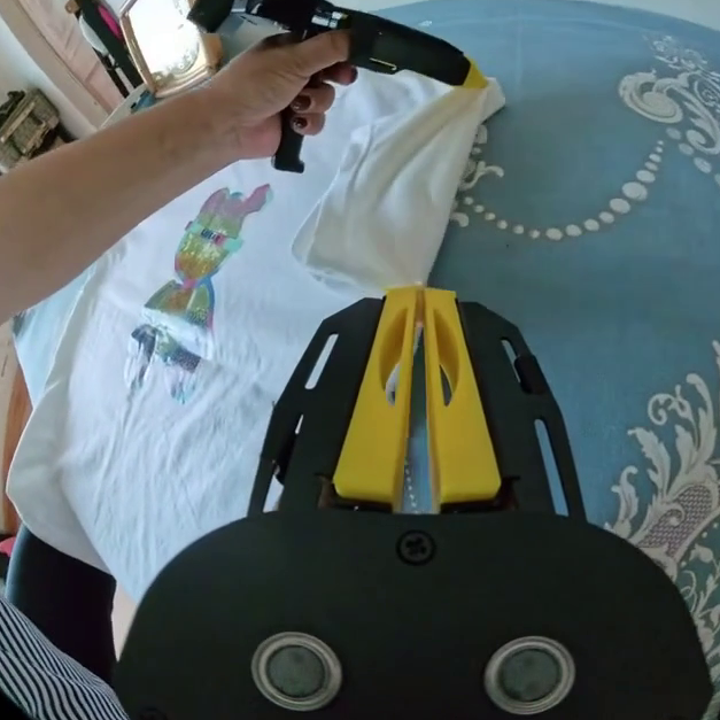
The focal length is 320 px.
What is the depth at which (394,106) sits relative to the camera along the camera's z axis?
33.9cm

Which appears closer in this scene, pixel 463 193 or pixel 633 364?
pixel 633 364

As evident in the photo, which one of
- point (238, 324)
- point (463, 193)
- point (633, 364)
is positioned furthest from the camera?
point (238, 324)

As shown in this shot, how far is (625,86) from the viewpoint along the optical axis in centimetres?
21.1

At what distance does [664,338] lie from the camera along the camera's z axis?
0.168 metres

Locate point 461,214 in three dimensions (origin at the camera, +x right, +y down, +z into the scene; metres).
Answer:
(0.091, -0.133, 0.265)

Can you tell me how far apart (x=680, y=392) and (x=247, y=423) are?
1.181 ft

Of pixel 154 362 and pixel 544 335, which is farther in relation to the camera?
pixel 154 362

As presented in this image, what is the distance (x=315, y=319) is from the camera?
11.71 inches

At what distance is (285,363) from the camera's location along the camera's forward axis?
0.979 ft

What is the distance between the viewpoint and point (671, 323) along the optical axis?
0.547 feet

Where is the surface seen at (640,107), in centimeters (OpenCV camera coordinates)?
(32.3, -28.7, 20.0)

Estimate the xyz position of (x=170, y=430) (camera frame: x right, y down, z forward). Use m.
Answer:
(-0.218, 0.086, 0.342)

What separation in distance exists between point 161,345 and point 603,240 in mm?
506

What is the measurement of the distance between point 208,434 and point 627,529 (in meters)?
0.367

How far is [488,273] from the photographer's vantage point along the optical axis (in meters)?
0.241

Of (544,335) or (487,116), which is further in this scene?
(487,116)

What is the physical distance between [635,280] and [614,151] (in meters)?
0.158

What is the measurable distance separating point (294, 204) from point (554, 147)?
304 millimetres

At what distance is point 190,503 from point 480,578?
346mm

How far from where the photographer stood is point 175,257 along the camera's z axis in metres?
0.435

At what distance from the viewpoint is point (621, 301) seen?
18.9 cm

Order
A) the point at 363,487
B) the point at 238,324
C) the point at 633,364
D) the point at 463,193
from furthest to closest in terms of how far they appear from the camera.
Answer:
the point at 238,324, the point at 463,193, the point at 633,364, the point at 363,487
